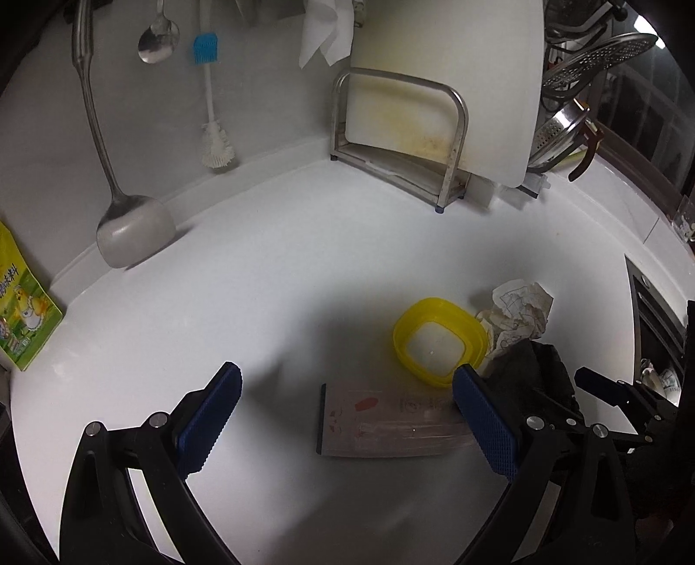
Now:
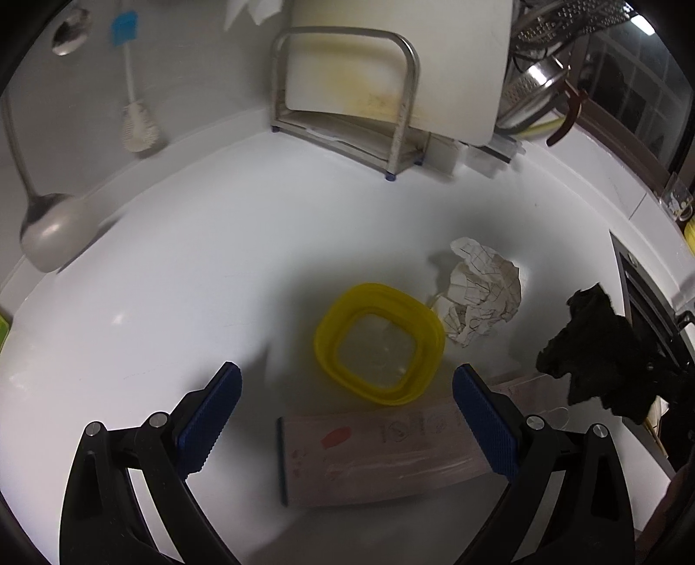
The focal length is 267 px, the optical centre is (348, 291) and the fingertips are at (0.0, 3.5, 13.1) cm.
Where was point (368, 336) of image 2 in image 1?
[430, 337]
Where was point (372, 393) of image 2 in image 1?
[428, 375]
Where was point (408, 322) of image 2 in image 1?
[461, 330]
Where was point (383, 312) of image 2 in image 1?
[442, 321]
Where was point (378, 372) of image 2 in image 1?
[434, 362]
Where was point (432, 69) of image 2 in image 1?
[477, 120]
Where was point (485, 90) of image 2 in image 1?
[520, 140]
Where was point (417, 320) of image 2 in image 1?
[468, 330]
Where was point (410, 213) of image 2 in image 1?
[457, 242]
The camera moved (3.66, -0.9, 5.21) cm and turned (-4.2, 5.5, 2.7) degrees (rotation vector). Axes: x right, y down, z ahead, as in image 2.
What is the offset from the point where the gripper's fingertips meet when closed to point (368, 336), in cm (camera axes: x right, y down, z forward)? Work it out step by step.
Same point in image 1: (430, 337)
Lens distortion: too large to triangulate
Estimated depth ≈ 17.1 cm
Right of the camera = (x - centre x) * depth / focal length = (368 - 348) * 17.1 / 267 = 1.3 cm
Down from the camera = (y - centre y) * depth / focal length = (336 - 291) * 17.1 / 267 = 2.9 cm
Offset = (right, down, depth) - fingertips = (1.3, 2.9, 17.1) - (0.0, 3.5, 13.1) = (1.3, -0.6, 4.0) cm
Between the fingers? no
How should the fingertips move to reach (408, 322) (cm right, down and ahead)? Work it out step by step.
Same point in image 1: (461, 330)
Lens distortion: too large to triangulate
Estimated depth ≈ 16.9 cm
Right of the camera = (x - centre x) * depth / focal length = (408 - 348) * 16.9 / 267 = 3.8 cm
Down from the camera = (y - centre y) * depth / focal length = (322 - 291) * 16.9 / 267 = 2.0 cm
Offset = (right, down, depth) - fingertips = (3.8, 2.0, 16.9) - (0.0, 3.5, 13.1) = (3.8, -1.5, 3.8) cm
Between the fingers? no
